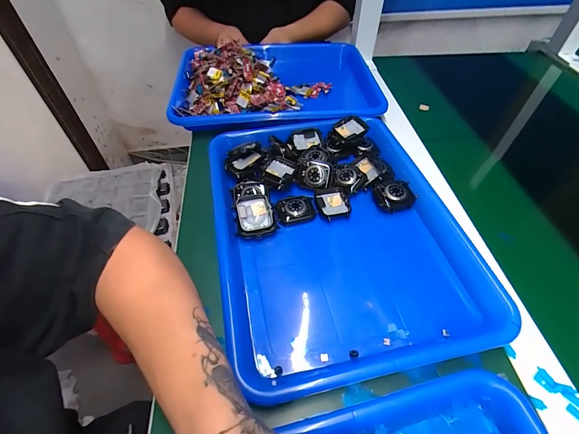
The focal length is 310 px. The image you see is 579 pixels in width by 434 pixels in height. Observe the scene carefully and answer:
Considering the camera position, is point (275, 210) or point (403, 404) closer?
point (403, 404)

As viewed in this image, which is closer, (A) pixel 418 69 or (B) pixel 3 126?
(A) pixel 418 69

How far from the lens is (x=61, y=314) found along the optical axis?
0.256m

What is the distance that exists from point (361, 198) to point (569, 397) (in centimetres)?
25.2

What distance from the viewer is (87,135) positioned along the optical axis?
3.710 feet

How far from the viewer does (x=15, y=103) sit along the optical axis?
3.188 feet

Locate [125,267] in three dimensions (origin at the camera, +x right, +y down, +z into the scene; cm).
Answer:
(-13.7, 4.2, 25.9)

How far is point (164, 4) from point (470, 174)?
1085mm

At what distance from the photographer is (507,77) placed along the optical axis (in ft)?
2.312

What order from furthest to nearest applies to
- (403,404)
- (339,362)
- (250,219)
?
(250,219)
(339,362)
(403,404)

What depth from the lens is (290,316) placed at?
0.961ft

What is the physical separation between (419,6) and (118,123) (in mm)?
1241

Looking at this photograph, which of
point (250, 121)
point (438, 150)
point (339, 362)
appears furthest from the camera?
point (438, 150)

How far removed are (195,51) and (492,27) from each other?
3.704ft

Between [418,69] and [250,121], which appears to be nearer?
[250,121]

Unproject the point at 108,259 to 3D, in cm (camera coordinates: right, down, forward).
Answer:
(-15.3, 3.6, 26.3)

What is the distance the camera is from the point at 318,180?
15.02 inches

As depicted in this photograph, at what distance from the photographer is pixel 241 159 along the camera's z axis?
0.412m

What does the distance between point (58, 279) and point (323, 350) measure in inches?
8.85

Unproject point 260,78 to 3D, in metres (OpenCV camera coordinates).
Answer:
(-0.045, -0.214, 0.482)

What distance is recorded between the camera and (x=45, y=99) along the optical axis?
3.233 feet

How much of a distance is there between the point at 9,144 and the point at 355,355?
131.9cm

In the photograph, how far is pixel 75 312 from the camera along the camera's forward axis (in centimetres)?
26.1
